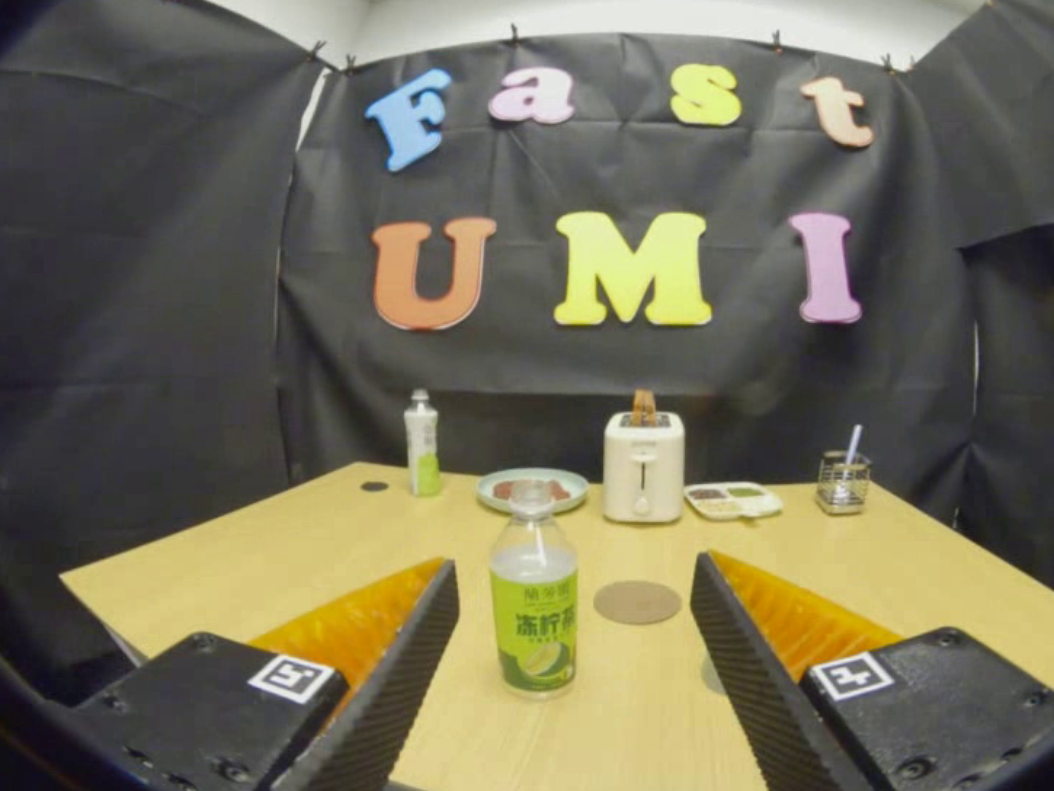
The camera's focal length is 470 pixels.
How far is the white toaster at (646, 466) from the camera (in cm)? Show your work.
True size ~ 11.6 cm
Edge pixels: (605, 466), (684, 466)
Size in the image = 684 - 605 = 79 px
Distance from the camera = focal length * true size / size in the image = 470 * 11.6 / 79 = 69.0 cm
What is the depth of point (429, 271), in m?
1.030
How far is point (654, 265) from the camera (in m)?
0.995
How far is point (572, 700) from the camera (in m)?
0.268
